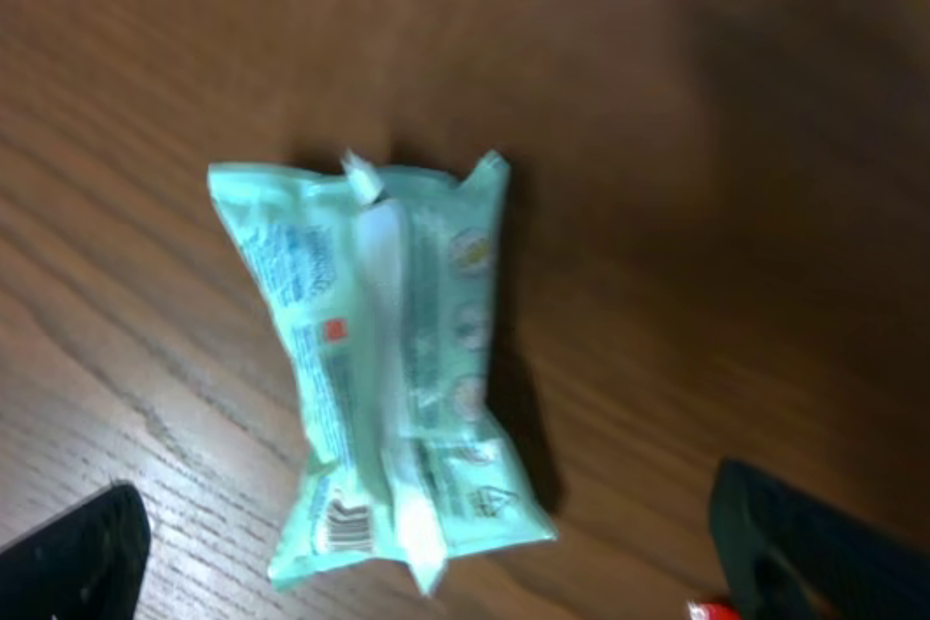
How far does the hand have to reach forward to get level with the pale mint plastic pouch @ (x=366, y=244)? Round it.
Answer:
About 3 inches.
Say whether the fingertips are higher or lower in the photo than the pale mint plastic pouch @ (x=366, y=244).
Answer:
In the photo, the fingertips appear lower than the pale mint plastic pouch @ (x=366, y=244).
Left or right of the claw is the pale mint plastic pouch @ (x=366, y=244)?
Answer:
Left.
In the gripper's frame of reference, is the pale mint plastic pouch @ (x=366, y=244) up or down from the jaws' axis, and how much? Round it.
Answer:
1 inch up.
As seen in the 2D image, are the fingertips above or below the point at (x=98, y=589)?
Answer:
The fingertips appear above the point at (x=98, y=589) in the 2D image.
